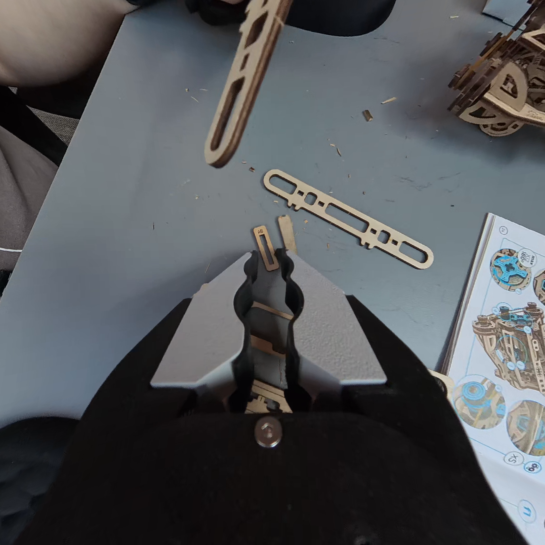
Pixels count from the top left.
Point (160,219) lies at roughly 16 cm from the camera.
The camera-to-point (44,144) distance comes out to 40 cm.
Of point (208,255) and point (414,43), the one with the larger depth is point (414,43).
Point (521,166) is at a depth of 17 cm.
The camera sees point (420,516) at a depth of 4 cm.
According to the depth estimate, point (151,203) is 16 cm from the camera.
